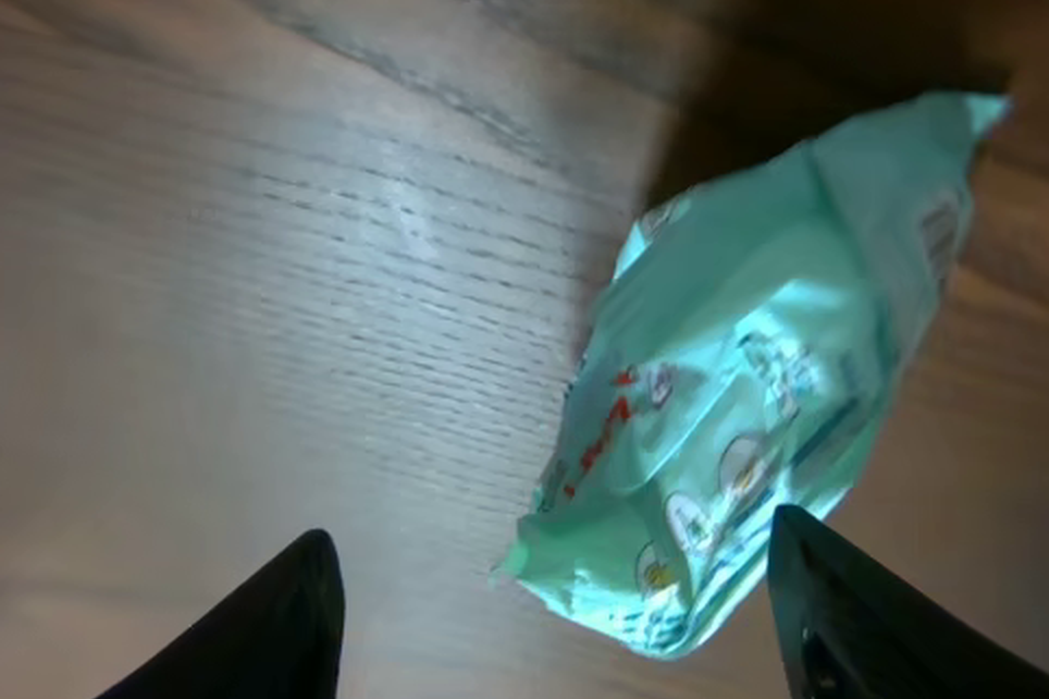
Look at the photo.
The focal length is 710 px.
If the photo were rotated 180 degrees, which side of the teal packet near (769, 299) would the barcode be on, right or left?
Left

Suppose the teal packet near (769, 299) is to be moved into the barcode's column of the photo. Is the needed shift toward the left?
No

